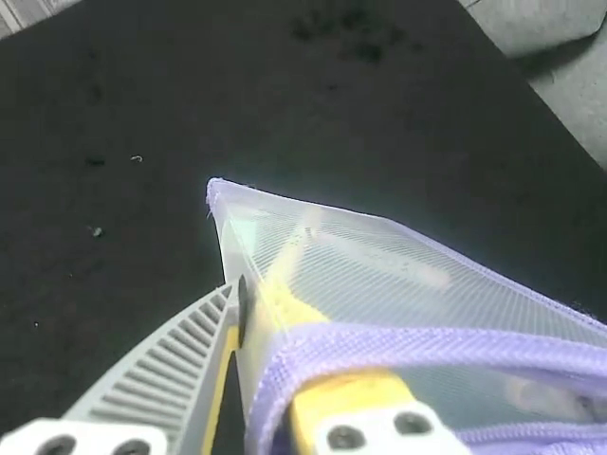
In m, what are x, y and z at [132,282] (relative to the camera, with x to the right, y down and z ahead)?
(-0.114, 0.043, 0.307)

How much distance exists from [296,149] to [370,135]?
6.5 centimetres

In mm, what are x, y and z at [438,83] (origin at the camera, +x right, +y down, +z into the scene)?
(128, -121, 381)

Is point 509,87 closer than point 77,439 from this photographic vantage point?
No

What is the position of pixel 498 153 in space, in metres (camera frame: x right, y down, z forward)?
(0.177, -0.059, 0.372)

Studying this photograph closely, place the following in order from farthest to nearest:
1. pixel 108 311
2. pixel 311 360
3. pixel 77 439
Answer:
pixel 108 311 > pixel 311 360 > pixel 77 439

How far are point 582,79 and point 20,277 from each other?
1.668 feet

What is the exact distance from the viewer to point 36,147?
0.322 m

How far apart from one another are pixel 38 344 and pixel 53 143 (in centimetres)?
14.5

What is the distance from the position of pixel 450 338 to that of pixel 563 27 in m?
0.438

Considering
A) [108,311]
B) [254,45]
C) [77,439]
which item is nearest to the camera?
[77,439]

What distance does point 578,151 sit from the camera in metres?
0.384

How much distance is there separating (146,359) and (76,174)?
0.267 m

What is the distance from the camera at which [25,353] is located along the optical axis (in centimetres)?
28.8

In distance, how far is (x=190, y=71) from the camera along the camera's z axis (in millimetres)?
354

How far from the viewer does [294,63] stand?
0.368 metres

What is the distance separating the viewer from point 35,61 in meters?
0.339

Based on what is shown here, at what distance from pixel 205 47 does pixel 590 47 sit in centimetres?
36.3

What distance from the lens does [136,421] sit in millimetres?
81

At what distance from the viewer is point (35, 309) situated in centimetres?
29.5

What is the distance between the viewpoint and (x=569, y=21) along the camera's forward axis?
411mm

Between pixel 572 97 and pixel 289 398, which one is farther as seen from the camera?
pixel 572 97

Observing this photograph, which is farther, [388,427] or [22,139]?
[22,139]
